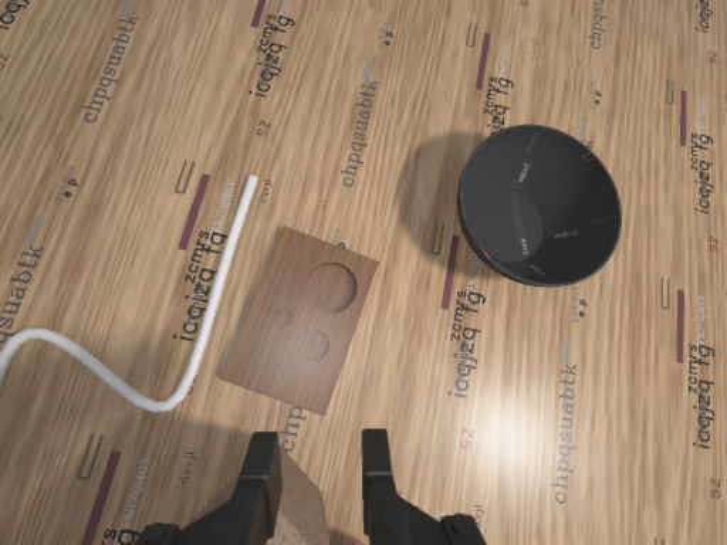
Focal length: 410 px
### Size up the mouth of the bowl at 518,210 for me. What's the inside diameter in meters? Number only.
0.106

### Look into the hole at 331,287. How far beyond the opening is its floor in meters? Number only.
0.006

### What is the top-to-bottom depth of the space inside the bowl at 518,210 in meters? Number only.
0.046

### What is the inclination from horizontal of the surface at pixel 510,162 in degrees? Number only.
56

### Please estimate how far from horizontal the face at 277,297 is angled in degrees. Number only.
0

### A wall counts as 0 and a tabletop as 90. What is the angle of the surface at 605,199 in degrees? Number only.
14

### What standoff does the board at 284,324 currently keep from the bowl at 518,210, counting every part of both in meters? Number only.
0.059

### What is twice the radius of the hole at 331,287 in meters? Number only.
0.035

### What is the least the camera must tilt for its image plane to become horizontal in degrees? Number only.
15

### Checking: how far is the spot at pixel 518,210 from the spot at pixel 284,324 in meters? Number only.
0.191

